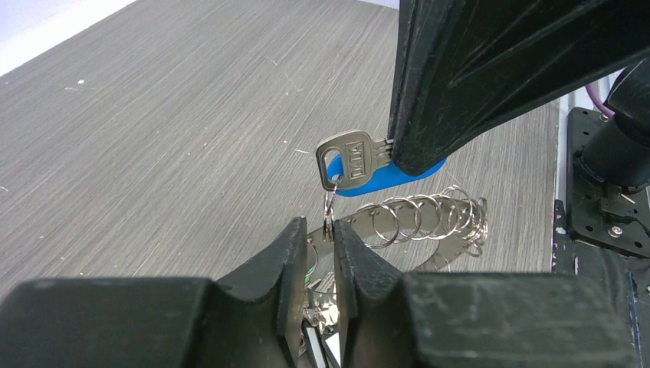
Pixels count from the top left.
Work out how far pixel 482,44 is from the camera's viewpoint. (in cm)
8.6 centimetres
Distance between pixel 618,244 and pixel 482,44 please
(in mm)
325 millimetres
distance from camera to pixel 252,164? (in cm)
36.2 centimetres
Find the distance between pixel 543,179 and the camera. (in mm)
356 millimetres
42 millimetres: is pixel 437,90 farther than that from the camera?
Yep
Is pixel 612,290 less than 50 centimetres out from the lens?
Yep
